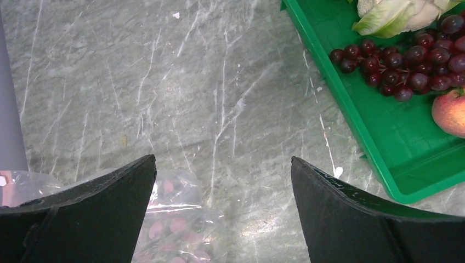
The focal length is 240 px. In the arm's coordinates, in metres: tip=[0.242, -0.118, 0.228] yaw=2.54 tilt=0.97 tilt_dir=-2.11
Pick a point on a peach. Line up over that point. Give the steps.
Peach: at (448, 112)
Spot straight below the gripper: (241, 155)
Error right in the picture ≈ 0.256 m
Error up in the picture ≈ 0.057 m
Picture right, in the arm's axes = (cos(yaw), sin(yaw)) = (cos(2.54), sin(2.54)) = (-0.824, 0.566)
Picture up, in the arm's axes = (-sin(yaw), cos(yaw)) = (-0.566, -0.824)
Move = error right × picture right + error up × picture up = 0.256 × (-0.824, 0.566) + 0.057 × (-0.566, -0.824) = (-0.243, 0.098) m
Goal = tip + move = (0.242, -0.118) + (-0.243, 0.098) = (-0.001, -0.020) m
Length of the move = √((-0.243)² + 0.098²) = 0.262 m
Already lined up (within 0.02 m)? 0.262 ≥ 0.02, so no
